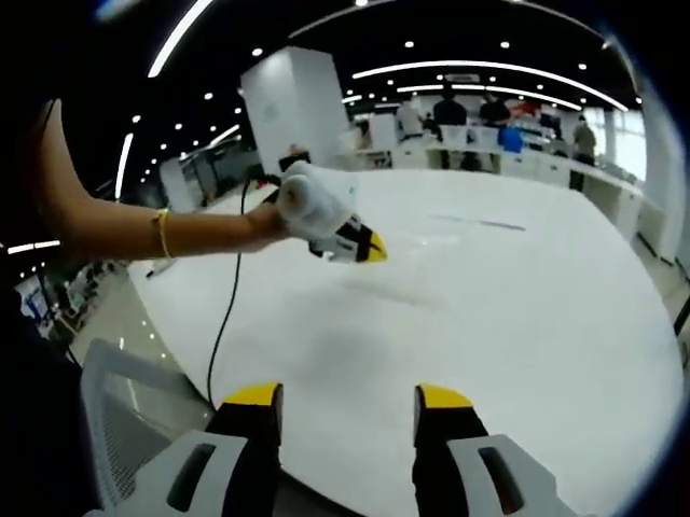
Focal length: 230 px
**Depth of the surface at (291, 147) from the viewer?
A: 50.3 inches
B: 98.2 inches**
B

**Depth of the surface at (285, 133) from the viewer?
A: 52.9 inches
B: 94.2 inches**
B

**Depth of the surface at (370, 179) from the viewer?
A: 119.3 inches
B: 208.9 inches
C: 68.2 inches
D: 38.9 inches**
D

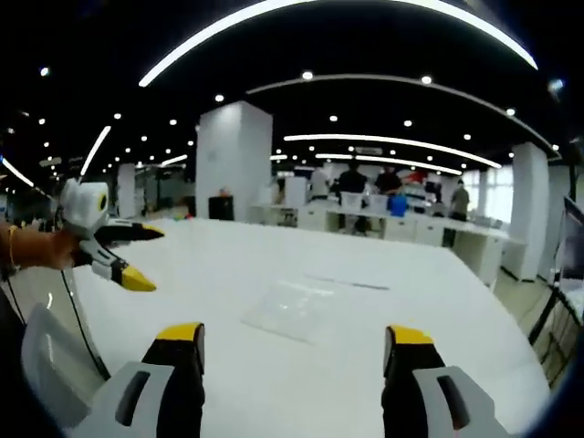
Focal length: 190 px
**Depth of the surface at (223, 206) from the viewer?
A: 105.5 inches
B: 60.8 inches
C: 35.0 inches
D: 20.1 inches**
A

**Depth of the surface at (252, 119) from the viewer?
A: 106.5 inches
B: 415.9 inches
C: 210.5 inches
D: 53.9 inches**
A

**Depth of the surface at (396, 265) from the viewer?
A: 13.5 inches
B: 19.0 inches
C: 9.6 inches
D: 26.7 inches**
D

